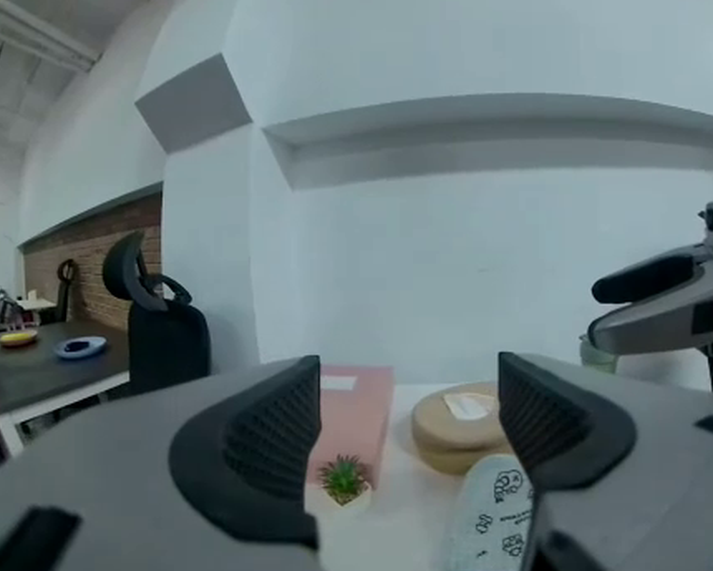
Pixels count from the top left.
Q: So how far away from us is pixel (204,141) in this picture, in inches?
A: about 25.5 inches
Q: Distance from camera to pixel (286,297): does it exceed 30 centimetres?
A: yes
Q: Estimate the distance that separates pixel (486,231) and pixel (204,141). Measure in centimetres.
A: about 87.3 centimetres
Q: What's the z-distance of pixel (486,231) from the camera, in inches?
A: about 23.7 inches
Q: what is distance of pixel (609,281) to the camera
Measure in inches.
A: about 5.4 inches
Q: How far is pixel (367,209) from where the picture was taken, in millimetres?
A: about 700 millimetres
